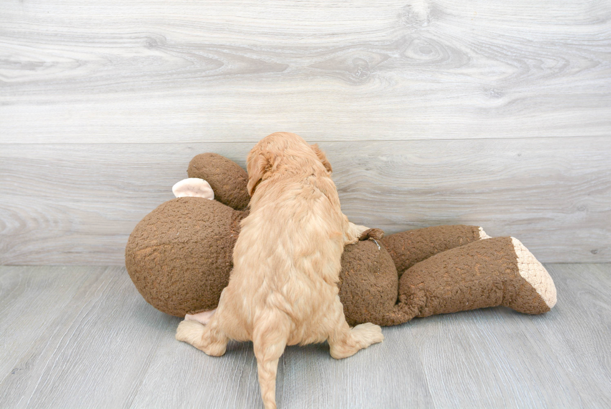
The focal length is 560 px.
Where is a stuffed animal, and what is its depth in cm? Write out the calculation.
Position in the image: (368, 266)
Edge pixels: (131, 235), (555, 291)
Apparent size = sqrt((555 - 131)**2 + (291 - 235)**2) = 428 px
Physical size ~ 54.0 cm
Distance from the camera = focal length * physical size / apparent size = 560 * 54.0 / 428 = 70.7 cm
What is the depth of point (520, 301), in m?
0.710
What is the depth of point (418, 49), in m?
0.747
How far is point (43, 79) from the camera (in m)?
0.774
